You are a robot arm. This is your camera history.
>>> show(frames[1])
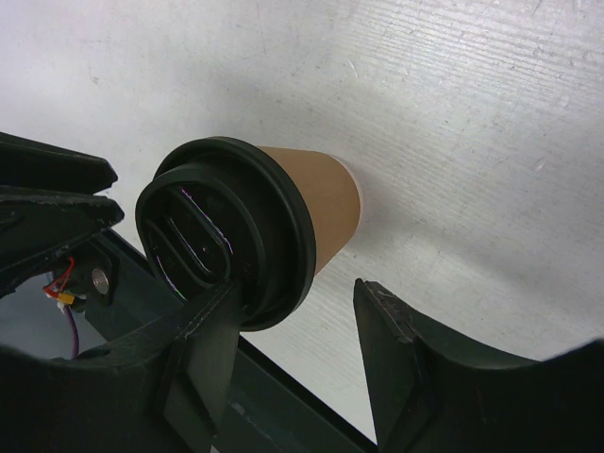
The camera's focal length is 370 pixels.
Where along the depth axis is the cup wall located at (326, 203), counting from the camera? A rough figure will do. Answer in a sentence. That's 17 centimetres.
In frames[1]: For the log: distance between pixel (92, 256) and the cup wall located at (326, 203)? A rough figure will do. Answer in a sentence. It's about 34 centimetres.
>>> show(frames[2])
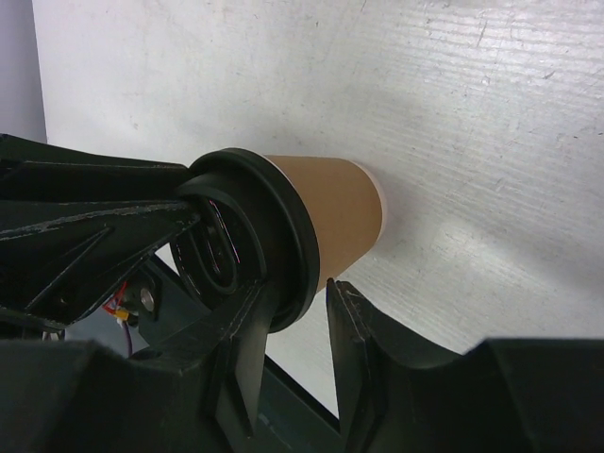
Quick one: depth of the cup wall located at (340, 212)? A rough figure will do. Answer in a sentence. The cup wall located at (340, 212) sits about 17 centimetres away.
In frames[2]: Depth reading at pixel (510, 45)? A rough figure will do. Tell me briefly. Around 17 centimetres.
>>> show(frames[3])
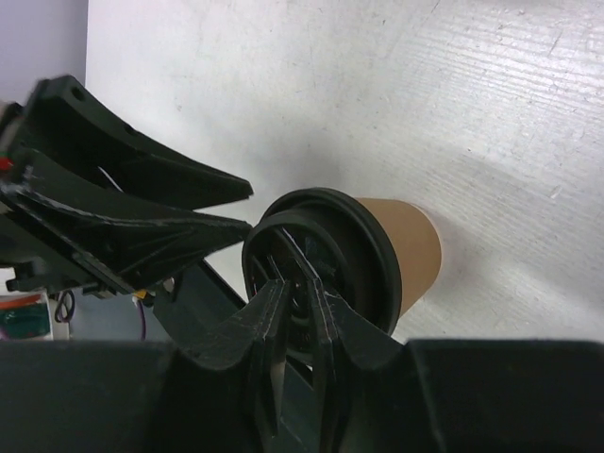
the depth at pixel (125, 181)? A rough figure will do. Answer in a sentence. It's about 22 centimetres away.
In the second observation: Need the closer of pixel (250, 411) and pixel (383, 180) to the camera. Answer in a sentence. Pixel (250, 411) is nearer the lens.
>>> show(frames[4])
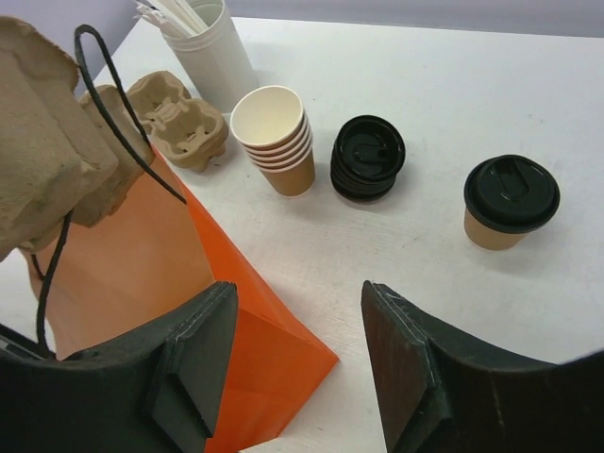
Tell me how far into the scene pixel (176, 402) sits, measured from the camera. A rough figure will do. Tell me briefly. Somewhere near 8 centimetres.
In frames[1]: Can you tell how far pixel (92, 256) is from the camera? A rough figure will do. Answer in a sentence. I'd say 40 centimetres.
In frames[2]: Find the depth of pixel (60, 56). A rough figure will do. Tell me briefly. About 49 centimetres from the camera.
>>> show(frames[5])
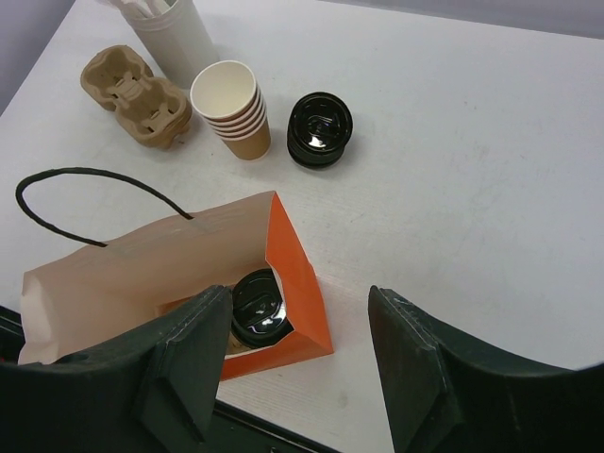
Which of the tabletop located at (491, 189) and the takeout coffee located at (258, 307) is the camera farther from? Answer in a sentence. The tabletop lies farther out.
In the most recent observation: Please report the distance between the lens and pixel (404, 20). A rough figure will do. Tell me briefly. 63 centimetres or so.
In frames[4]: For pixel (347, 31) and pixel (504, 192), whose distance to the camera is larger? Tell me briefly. Pixel (347, 31).
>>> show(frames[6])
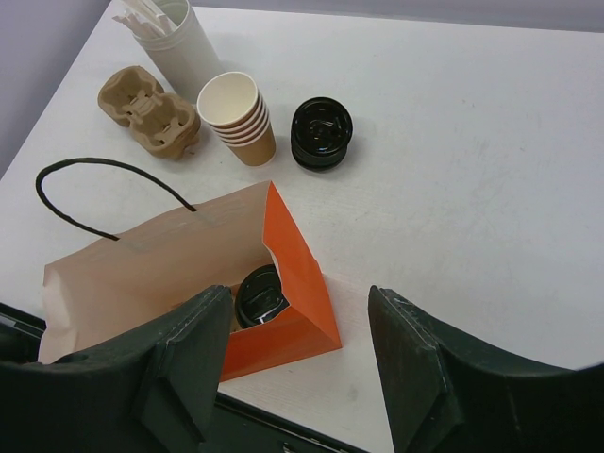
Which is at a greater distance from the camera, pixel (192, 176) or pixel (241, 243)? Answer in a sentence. That's pixel (192, 176).
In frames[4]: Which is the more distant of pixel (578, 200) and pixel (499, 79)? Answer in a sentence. Pixel (499, 79) is the more distant one.
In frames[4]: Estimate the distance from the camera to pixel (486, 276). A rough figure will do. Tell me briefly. About 43 centimetres.
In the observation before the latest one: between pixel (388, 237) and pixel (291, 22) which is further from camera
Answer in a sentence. Pixel (291, 22) is the more distant one.
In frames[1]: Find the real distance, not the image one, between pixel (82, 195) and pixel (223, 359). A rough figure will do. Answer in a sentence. It comes to 9 centimetres.
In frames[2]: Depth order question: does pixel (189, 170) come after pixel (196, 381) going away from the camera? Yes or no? Yes.
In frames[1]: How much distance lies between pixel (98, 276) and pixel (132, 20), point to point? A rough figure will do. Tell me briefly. Straight line: 26 centimetres.
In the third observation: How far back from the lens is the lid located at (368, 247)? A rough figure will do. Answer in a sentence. The depth is 16 centimetres.
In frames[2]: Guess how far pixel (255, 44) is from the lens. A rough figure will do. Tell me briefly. Depth: 27 centimetres.
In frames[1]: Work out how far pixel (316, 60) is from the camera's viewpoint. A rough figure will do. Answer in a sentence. I'd estimate 22 centimetres.
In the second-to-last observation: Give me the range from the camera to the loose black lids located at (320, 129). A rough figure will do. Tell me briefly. Roughly 52 centimetres from the viewpoint.
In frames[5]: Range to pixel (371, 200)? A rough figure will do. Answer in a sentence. That's 54 centimetres.
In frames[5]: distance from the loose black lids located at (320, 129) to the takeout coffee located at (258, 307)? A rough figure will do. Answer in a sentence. It's about 27 centimetres.
